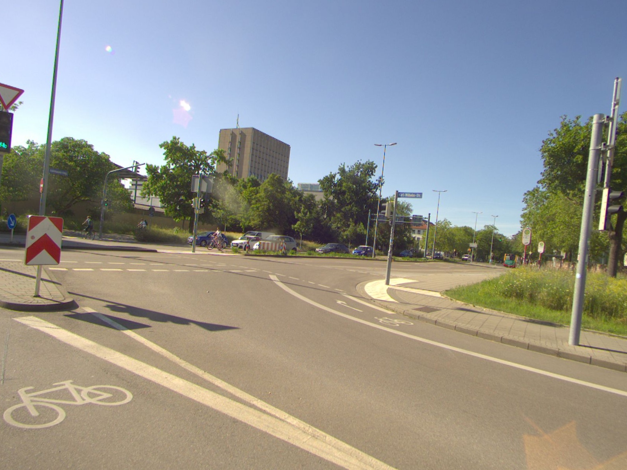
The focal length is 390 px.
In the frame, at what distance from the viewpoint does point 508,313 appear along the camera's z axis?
10.7 metres

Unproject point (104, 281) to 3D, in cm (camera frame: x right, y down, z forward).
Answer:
(-497, 105, 919)

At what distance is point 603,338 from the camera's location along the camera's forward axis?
352 inches

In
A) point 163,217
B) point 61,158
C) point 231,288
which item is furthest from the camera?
point 163,217

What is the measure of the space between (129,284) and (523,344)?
8.85 m

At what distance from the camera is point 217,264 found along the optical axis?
55.2 feet

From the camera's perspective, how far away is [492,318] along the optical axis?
10.0 m

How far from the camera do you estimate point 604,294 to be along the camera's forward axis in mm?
11228

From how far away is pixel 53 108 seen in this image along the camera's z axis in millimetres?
16847

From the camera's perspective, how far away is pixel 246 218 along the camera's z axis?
57823 millimetres

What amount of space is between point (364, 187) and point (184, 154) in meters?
40.4

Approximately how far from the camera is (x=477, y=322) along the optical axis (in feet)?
31.0

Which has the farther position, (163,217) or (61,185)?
(163,217)

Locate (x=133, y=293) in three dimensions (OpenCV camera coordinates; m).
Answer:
(-3.82, 1.19, 8.19)

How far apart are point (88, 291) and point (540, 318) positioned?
10.9 m

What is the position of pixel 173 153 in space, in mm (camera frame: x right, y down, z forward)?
(-16585, -9311, 46276)

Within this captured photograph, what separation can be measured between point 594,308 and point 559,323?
189 cm

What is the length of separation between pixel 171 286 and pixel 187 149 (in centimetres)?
4088

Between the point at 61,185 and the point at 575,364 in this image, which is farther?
the point at 61,185

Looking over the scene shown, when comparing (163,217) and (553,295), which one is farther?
(163,217)

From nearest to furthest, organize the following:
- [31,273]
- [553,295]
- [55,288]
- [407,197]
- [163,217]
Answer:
1. [55,288]
2. [31,273]
3. [553,295]
4. [407,197]
5. [163,217]

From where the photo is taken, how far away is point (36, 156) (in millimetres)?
32932

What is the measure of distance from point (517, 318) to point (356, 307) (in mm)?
4432
